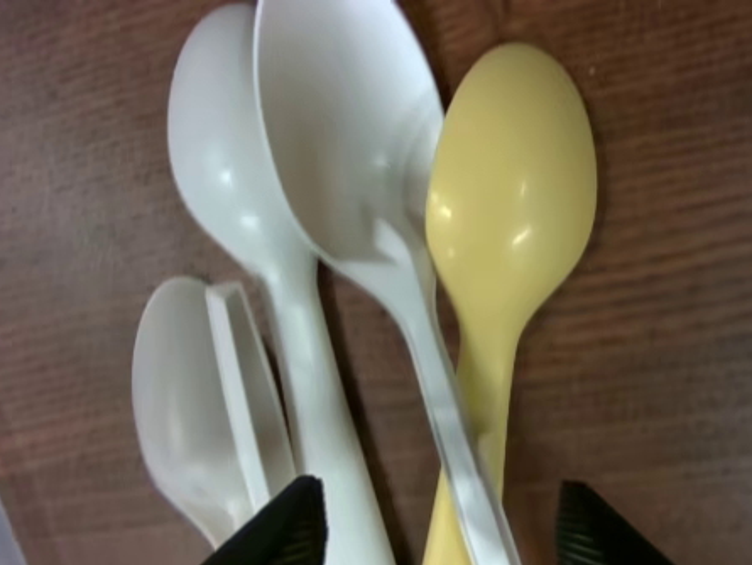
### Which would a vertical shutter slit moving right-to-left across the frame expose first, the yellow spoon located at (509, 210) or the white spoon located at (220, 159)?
the yellow spoon

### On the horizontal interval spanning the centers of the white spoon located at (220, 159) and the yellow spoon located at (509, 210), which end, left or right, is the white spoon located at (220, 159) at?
left

